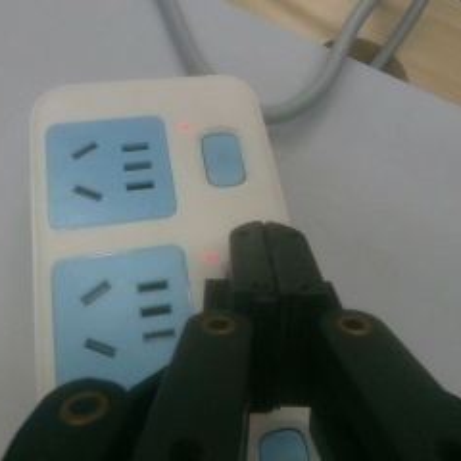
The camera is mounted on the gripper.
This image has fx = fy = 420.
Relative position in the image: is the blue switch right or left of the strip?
right

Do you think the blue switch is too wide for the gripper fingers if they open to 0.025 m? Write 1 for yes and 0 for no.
0

